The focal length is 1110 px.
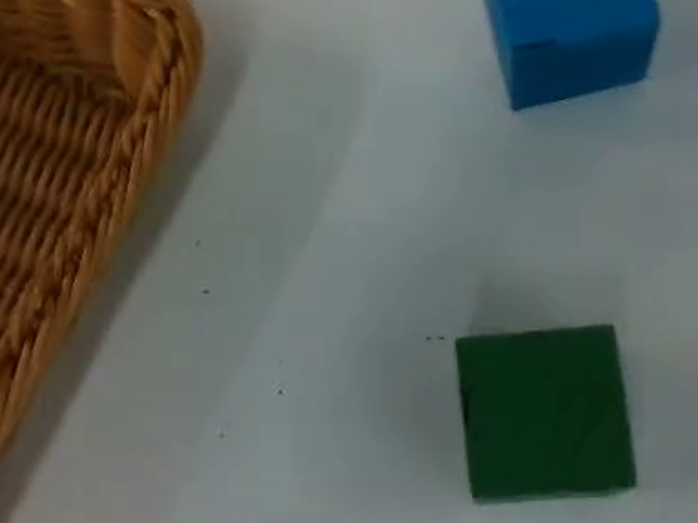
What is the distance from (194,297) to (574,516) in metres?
0.155

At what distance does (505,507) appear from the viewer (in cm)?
37.0

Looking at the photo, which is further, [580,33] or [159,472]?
[159,472]

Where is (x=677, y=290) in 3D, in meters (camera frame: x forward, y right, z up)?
(0.381, 0.113, -0.010)

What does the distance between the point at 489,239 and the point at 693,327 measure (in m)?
0.076

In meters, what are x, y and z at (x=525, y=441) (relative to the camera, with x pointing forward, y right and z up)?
(0.327, 0.053, -0.054)

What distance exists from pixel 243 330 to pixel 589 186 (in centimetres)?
13.4

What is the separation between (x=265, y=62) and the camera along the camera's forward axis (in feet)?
1.398

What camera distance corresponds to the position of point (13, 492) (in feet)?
1.295

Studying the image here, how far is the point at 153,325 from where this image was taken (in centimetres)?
40.4

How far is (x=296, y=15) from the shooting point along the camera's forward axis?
0.430 meters

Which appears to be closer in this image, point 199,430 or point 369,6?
point 199,430

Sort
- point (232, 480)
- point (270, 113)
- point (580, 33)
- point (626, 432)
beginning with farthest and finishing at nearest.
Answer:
point (270, 113) → point (232, 480) → point (580, 33) → point (626, 432)

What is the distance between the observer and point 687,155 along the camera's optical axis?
0.394m

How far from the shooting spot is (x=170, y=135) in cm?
35.8

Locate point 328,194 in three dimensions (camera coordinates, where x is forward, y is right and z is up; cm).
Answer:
(40.8, -0.7, 2.5)

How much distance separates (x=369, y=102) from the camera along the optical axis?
416 mm

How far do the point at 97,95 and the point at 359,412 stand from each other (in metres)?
0.155

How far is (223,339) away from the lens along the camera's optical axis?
1.309 ft

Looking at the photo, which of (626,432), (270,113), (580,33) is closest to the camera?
(626,432)

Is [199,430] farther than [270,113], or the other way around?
[270,113]

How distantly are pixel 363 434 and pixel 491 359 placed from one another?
69 mm

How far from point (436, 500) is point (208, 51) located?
0.624ft
